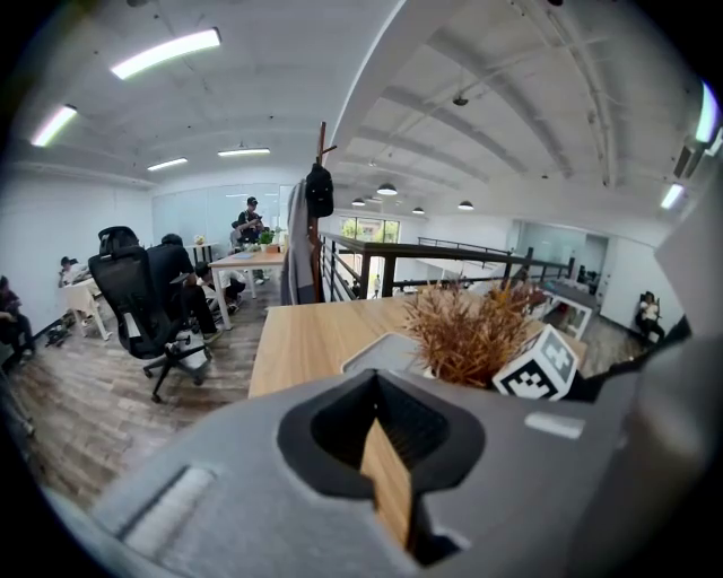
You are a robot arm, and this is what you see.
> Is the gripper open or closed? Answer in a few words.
It looks open.
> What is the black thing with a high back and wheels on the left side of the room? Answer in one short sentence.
It is an office chair.
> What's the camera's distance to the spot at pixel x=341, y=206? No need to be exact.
5.6 m
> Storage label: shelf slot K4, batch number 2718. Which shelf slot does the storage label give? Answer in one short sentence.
The label gives shelf slot K4.
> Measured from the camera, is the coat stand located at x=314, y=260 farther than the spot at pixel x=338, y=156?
no
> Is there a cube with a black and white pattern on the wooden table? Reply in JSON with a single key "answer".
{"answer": "yes"}
